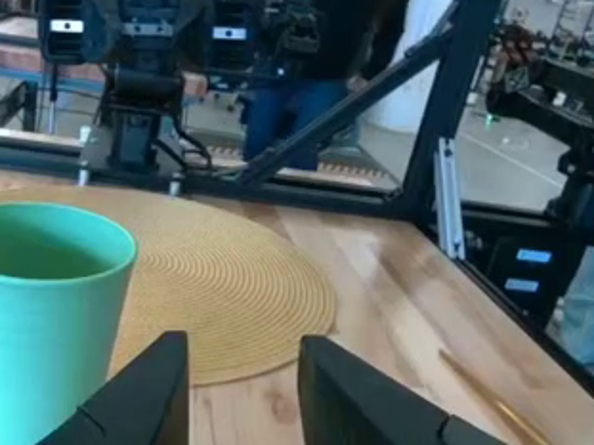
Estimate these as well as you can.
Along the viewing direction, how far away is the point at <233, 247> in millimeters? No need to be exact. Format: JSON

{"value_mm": 669}

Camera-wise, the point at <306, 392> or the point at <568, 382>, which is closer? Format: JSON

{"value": "point at <306, 392>"}

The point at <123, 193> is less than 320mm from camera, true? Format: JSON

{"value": false}

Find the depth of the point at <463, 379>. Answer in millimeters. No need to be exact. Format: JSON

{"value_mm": 519}

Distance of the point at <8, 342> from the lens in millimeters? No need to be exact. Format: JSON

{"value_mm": 242}

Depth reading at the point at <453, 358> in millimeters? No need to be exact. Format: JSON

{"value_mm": 551}

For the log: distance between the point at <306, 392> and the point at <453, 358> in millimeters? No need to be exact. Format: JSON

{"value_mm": 477}

